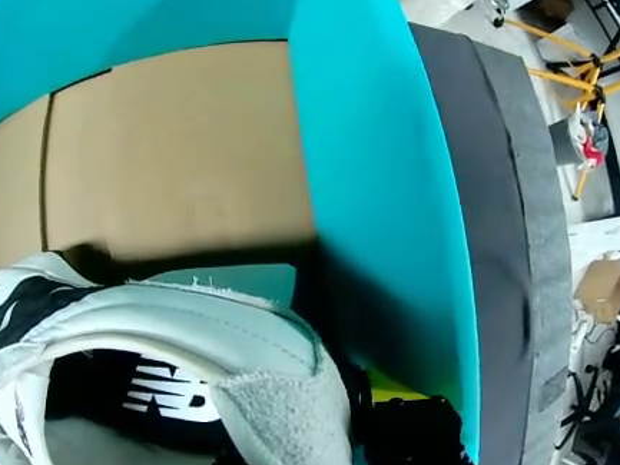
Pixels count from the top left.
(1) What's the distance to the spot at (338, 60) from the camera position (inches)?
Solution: The camera is 5 inches from the spot at (338, 60).
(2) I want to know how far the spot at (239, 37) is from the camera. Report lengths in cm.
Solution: It's about 19 centimeters away.
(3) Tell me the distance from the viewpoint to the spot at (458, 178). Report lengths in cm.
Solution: The spot at (458, 178) sits about 24 centimeters away.
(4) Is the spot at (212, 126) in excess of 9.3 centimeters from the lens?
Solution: Yep.
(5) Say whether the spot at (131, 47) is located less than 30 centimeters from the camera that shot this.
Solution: Yep.
